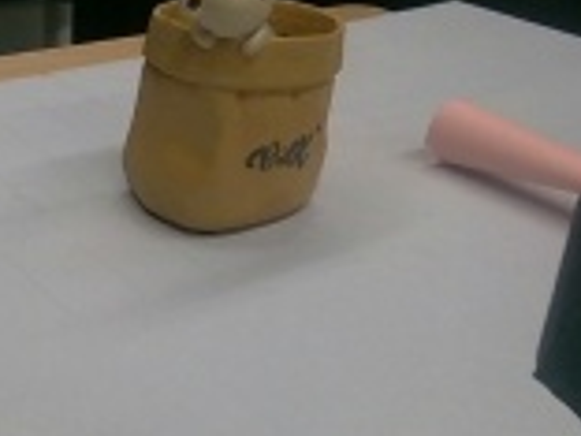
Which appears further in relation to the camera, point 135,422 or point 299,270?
point 299,270

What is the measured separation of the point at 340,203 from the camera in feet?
1.215

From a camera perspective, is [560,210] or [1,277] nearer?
[1,277]

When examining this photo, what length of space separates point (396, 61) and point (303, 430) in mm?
385

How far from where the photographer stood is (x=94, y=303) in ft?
0.887

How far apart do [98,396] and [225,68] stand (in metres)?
0.129

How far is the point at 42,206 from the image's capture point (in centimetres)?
32.6

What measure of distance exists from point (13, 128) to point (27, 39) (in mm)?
1617

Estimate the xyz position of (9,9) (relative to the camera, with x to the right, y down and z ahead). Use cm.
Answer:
(-65.4, -49.3, 183.5)

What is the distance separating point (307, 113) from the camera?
0.324 m

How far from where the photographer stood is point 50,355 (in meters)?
0.240

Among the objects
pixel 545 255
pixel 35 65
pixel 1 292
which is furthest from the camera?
pixel 35 65

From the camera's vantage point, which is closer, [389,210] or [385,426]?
[385,426]

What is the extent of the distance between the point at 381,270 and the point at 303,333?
5.9cm

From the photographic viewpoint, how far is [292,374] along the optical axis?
255mm

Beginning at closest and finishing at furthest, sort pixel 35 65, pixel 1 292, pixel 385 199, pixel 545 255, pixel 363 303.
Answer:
pixel 1 292 → pixel 363 303 → pixel 545 255 → pixel 385 199 → pixel 35 65

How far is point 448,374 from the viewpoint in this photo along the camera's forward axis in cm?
27.0

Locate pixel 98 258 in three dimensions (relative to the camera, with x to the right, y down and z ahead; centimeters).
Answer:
(-7.2, 1.5, 29.7)

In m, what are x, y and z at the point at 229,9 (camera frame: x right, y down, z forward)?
(-0.022, -0.070, 0.281)

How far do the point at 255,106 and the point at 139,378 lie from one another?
0.379 feet

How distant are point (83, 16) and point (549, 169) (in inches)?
66.32

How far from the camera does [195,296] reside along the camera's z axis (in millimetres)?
284

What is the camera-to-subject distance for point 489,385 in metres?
0.269
